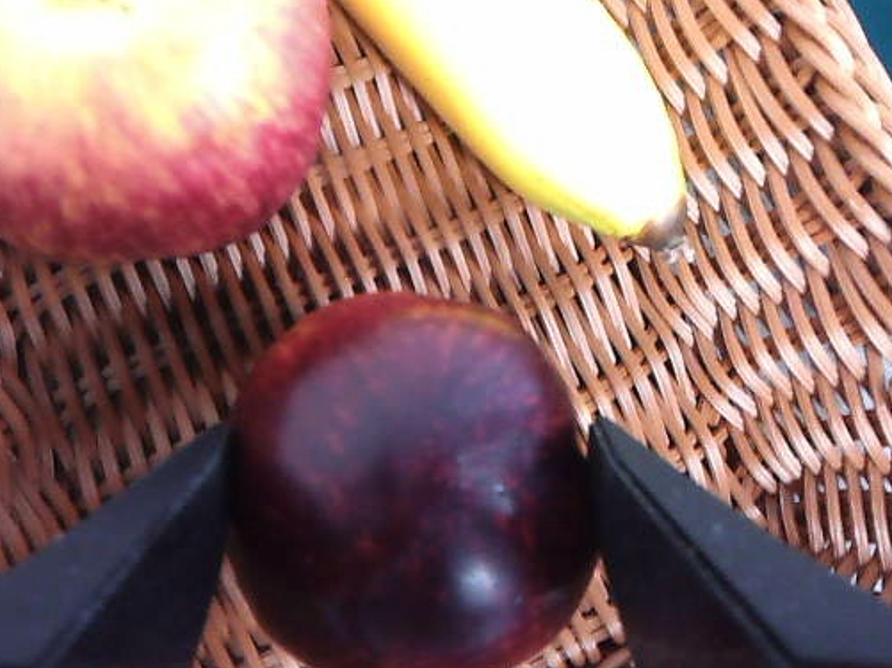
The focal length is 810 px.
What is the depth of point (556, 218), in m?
0.181
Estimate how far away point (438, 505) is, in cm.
10.0
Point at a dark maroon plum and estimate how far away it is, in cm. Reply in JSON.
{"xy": [413, 503], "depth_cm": 10.0}
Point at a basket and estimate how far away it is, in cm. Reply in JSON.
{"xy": [789, 366], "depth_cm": 16.2}
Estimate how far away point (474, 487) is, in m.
0.102
